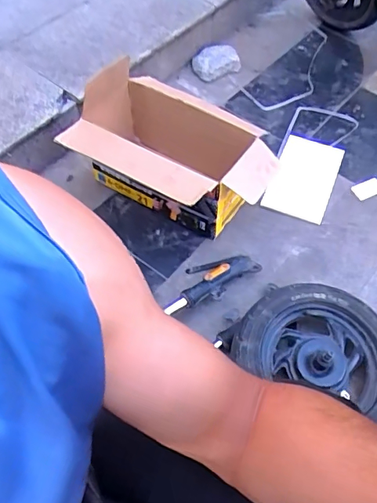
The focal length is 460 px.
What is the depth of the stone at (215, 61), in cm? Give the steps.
Opposite edges: (192, 70), (237, 54)
True size ≈ 15.8 cm
Size in pixels = √((237 − 192)² + (70 − 54)²) = 48 px
Distance = focal length × true size ÷ size in pixels = 460 × 15.8 ÷ 48 = 151.4 cm
